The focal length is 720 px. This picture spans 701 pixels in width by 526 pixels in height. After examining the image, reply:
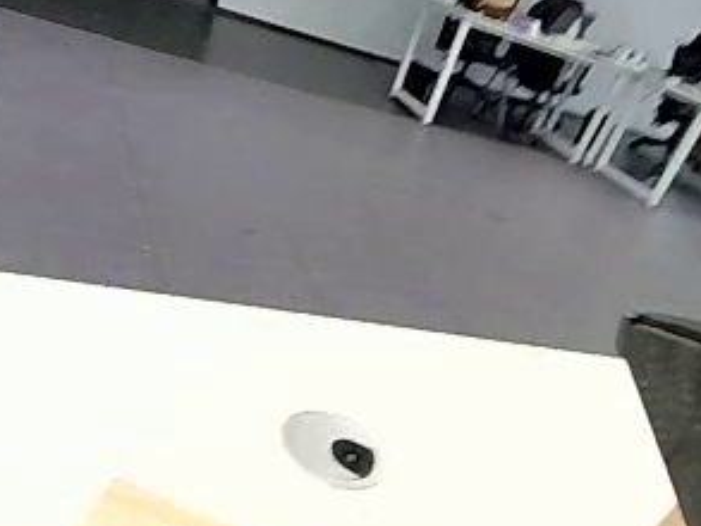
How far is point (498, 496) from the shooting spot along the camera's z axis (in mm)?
414

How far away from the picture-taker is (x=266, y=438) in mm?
389

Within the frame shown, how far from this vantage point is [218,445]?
37.0 centimetres

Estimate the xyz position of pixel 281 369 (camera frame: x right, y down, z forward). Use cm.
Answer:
(-4.4, 6.7, 45.0)

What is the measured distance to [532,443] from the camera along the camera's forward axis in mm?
477

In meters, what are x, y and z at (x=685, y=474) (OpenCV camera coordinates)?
(0.038, 0.024, 0.083)

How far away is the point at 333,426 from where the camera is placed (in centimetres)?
41.8

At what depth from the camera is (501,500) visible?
410 mm

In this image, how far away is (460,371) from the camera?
527mm

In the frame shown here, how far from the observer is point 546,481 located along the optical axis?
44.3 centimetres

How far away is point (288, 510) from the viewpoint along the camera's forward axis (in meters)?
0.35

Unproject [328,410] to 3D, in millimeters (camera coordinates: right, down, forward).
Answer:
(-13, 89, 431)
